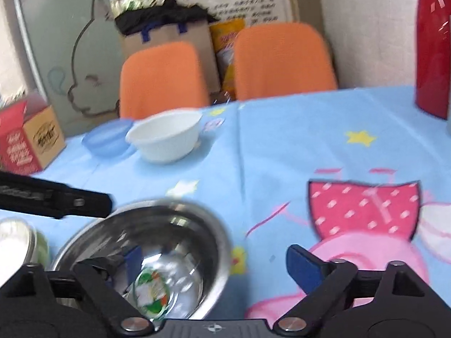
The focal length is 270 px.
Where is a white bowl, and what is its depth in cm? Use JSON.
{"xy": [157, 142], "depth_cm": 34.4}
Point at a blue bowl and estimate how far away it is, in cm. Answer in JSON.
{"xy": [105, 145], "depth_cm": 41.0}
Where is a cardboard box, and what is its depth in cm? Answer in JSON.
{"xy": [21, 138], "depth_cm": 43.8}
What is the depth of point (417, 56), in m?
0.347
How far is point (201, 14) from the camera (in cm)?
105.7
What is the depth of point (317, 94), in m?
0.509
